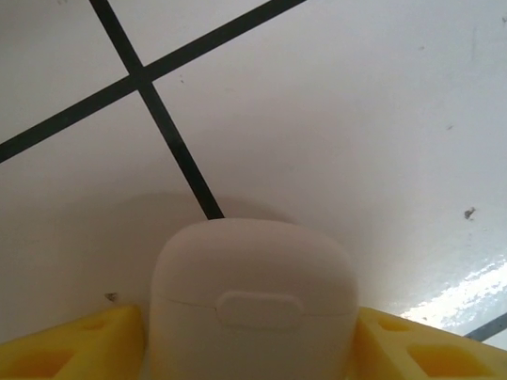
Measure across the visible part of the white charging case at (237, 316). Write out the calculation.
Physical span ≈ 4.3 cm
Opposite edges: (150, 316), (356, 316)
Apparent span = 356 - 150 = 206 px
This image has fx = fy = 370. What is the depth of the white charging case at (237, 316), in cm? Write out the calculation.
Distance from the camera = focal length · physical span / apparent span = 370 · 4.3 / 206 = 7.7 cm
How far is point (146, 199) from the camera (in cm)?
9.2
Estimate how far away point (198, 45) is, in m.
0.090
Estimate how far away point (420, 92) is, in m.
0.093
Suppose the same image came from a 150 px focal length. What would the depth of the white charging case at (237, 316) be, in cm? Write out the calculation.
Distance from the camera = focal length · physical span / apparent span = 150 · 4.3 / 206 = 3.1 cm
